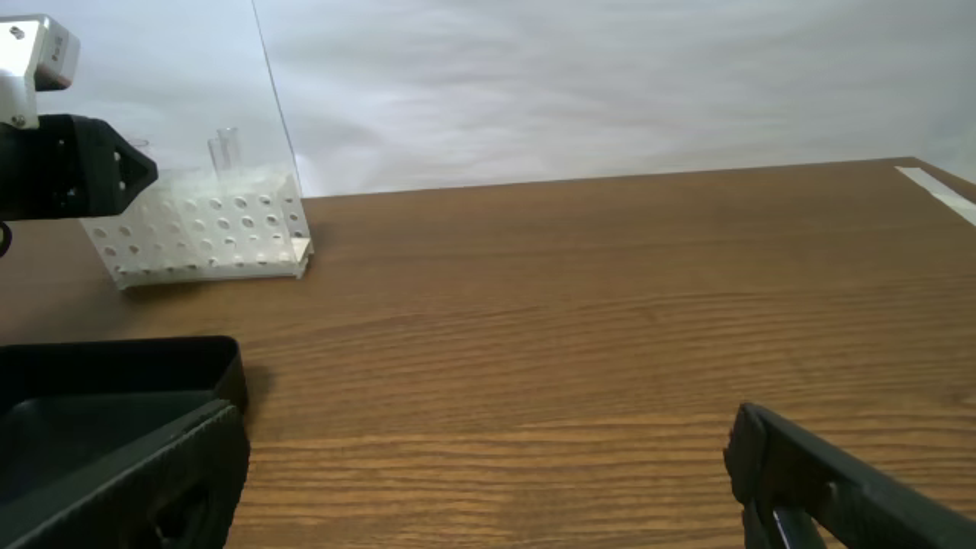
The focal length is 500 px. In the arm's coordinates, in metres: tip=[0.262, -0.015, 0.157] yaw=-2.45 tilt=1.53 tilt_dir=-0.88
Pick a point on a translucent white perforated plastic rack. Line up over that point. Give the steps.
Translucent white perforated plastic rack: at (211, 227)
Going straight down, the gripper lands: below the image
Gap right in the image ≈ -0.259 m
Gap up in the image ≈ 0.333 m
Image right, in the arm's axes = (cos(yaw), sin(yaw)) = (cos(-2.45), sin(-2.45)) = (-0.770, -0.638)
Image up, in the arm's axes = (-sin(yaw), cos(yaw)) = (0.638, -0.770)
Move = gap right * image right + gap up * image up = -0.259 * (-0.770, -0.638) + 0.333 * (0.638, -0.770) = (0.412, -0.091) m
Target = tip + move = (0.262, -0.015) + (0.412, -0.091) = (0.674, -0.106) m
Distance to move = sqrt(0.412^2 + (-0.091)^2) = 0.422 m
Lined up to begin with (within 0.02 m)? 0.422 >= 0.02, so no
